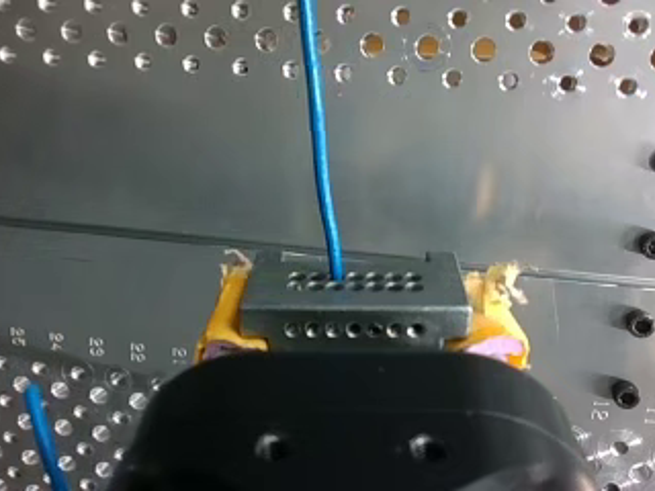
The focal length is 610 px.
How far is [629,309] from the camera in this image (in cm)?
23.0

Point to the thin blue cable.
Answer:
[318, 123]

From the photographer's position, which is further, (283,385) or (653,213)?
(653,213)

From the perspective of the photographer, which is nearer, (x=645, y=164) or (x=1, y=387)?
(x=645, y=164)

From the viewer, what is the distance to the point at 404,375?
0.272ft

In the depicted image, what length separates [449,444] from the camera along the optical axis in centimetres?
7.2

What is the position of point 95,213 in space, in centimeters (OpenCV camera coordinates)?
(-9.9, -1.4, 26.7)

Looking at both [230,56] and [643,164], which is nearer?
[643,164]

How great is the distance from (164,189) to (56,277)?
6.9cm

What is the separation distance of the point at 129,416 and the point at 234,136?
0.144 m

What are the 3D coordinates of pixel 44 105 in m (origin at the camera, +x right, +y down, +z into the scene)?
(-0.117, -0.058, 0.259)

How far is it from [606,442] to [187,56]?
22.8 cm

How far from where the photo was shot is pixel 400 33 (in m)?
0.222

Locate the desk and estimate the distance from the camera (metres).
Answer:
[537, 154], 0.223 metres

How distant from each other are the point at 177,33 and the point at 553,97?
0.469 feet

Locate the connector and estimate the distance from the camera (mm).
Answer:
[351, 301], 113 mm

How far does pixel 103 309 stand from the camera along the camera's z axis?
0.916ft

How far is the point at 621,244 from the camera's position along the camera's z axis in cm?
22.5

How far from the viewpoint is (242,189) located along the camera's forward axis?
0.250 m

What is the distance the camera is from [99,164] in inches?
10.27
